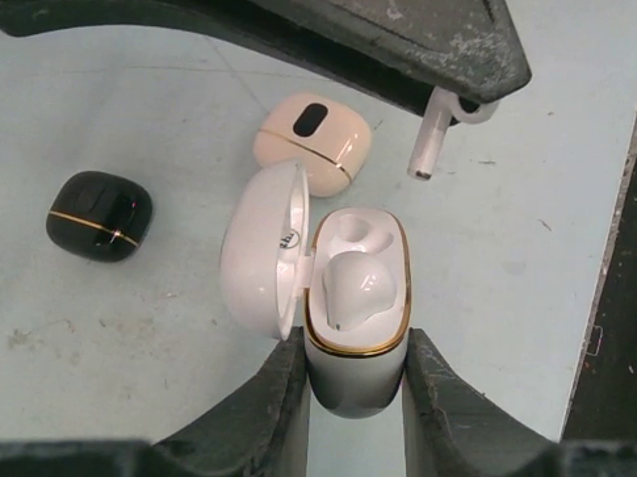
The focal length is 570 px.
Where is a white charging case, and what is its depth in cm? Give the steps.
Location: (272, 270)
Edge pixels: (225, 233), (406, 339)
Size in pixels = sqrt((406 - 225)^2 + (339 - 233)^2) = 210 px
Physical size ≈ 4.1 cm
Distance = focal length * physical size / size in pixels = 570 * 4.1 / 210 = 11.1 cm
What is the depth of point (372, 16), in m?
0.11
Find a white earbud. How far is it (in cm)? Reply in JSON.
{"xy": [443, 108], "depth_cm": 13.4}
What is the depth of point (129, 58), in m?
0.34
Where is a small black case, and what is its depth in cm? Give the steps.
Location: (99, 217)
Edge pixels: (54, 201), (145, 231)
Size in pixels = sqrt((145 - 54)^2 + (231 - 201)^2) = 96 px
Physical size ≈ 5.0 cm
Distance = focal length * physical size / size in pixels = 570 * 5.0 / 96 = 29.7 cm
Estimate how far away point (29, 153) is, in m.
0.33
